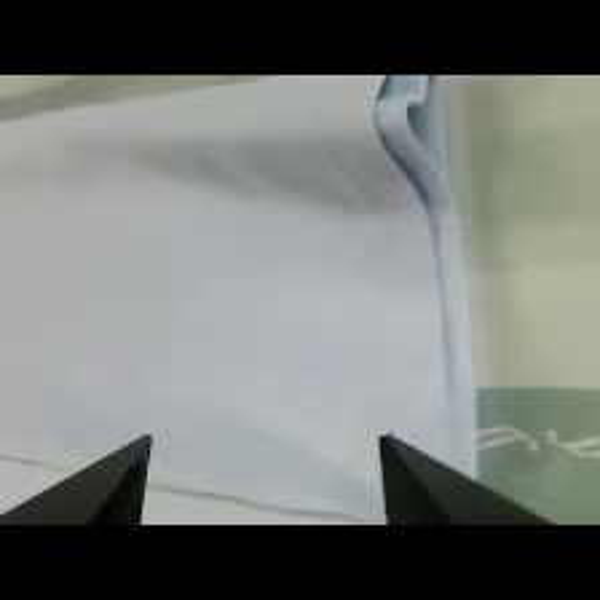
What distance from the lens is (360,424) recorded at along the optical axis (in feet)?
0.787

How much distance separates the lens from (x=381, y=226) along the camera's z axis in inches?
8.23

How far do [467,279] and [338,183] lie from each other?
0.177ft

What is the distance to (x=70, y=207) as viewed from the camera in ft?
0.876

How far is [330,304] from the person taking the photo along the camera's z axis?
22.8cm

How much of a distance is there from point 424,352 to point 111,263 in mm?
139

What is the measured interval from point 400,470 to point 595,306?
3.12 inches

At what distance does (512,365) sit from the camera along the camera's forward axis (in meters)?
0.206

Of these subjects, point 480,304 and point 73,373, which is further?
point 73,373

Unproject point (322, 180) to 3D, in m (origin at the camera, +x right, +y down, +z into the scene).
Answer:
(0.022, -0.053, 0.213)

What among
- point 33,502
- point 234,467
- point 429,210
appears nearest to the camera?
point 33,502

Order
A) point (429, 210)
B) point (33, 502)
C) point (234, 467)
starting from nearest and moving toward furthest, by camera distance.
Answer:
1. point (33, 502)
2. point (429, 210)
3. point (234, 467)

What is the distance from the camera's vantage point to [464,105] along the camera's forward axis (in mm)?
185

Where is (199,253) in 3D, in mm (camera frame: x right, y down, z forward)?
(-24, -32, 246)

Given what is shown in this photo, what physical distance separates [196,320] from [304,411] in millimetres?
59

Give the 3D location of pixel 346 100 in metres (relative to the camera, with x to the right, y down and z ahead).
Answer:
(0.028, -0.076, 0.200)

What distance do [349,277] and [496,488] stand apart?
0.094 m

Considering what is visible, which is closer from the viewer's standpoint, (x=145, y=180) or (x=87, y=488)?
(x=87, y=488)

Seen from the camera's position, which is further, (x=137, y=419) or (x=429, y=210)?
(x=137, y=419)

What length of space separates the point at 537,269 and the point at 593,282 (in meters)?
0.016

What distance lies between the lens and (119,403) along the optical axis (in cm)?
29.7

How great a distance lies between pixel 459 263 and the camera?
0.202 meters

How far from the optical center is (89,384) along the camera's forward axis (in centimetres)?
30.1
